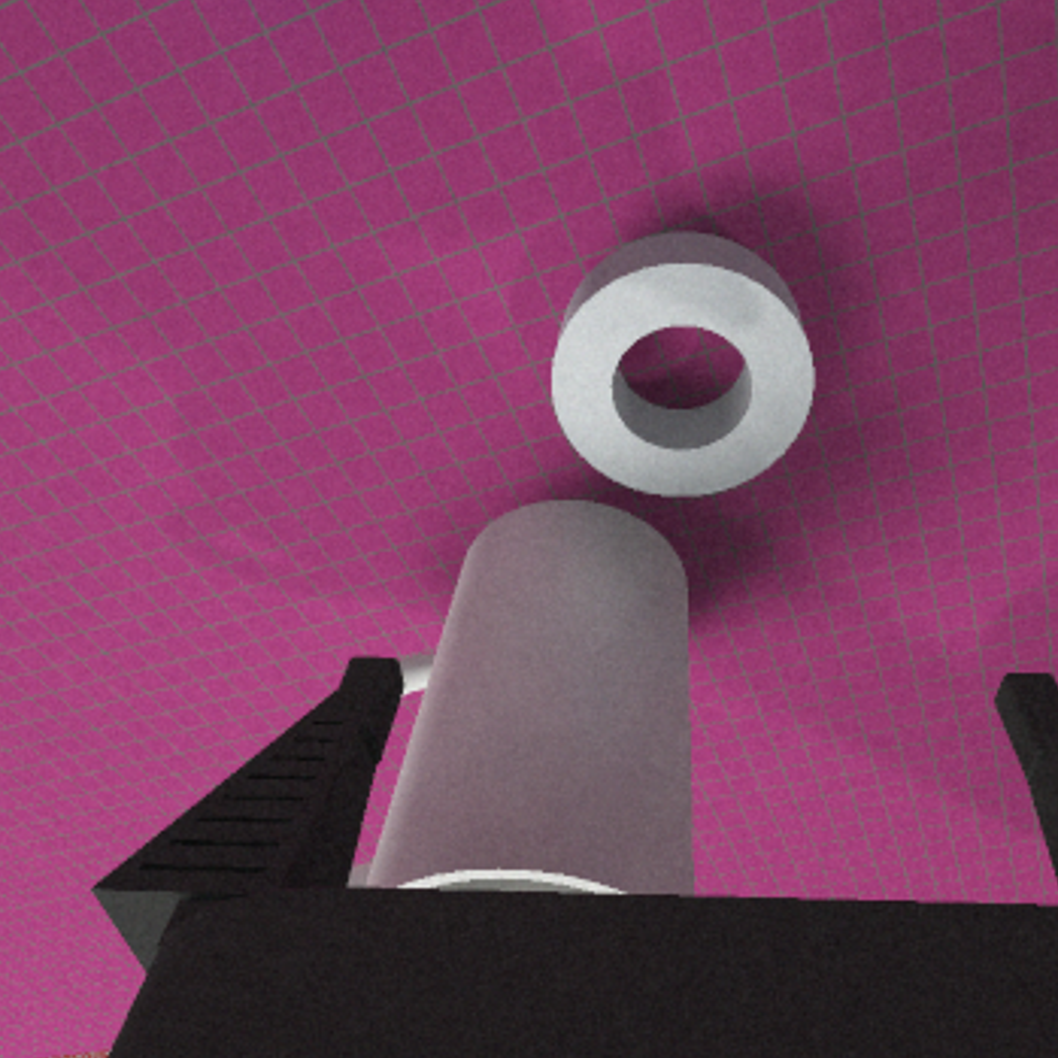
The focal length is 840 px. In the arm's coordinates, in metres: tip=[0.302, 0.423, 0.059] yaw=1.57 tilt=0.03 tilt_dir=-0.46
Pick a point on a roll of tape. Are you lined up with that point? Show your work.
Roll of tape: pixel (713, 428)
Where the gripper would land: (689, 398)
Error right in the picture ≈ 0.005 m
Error up in the picture ≈ -0.001 m
Picture right, in the arm's axes = (cos(yaw), sin(yaw)) = (cos(1.57), sin(1.57)) = (0.001, 1.000)
Picture up, in the arm's axes = (-sin(yaw), cos(yaw)) = (-1.000, 0.001)
Move = error right · picture right + error up · picture up = 0.005 · (0.001, 1.000) + (-0.001) · (-1.000, 0.001) = (0.001, 0.005) m
New position = tip + move = (0.302, 0.423) + (0.001, 0.005) = (0.303, 0.428) m
Length of the move = √(0.001² + 0.005²) = 0.005 m
Lined up (within 0.02 m)? 0.005 < 0.02, so yes
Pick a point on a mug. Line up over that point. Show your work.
Mug: pixel (550, 716)
Where the gripper would land: (689, 398)
Error right in the picture ≈ -0.029 m
Error up in the picture ≈ -0.033 m
Picture right, in the arm's axes = (cos(yaw), sin(yaw)) = (cos(1.57), sin(1.57)) = (0.001, 1.000)
Picture up, in the arm's axes = (-sin(yaw), cos(yaw)) = (-1.000, 0.001)
Move = error right · picture right + error up · picture up = -0.029 · (0.001, 1.000) + (-0.033) · (-1.000, 0.001) = (0.033, -0.029) m
New position = tip + move = (0.302, 0.423) + (0.033, -0.029) = (0.335, 0.394) m
Length of the move = √(0.033² + (-0.029)²) = 0.044 m
Lined up to begin with (within 0.02 m)? 0.044 ≥ 0.02, so no
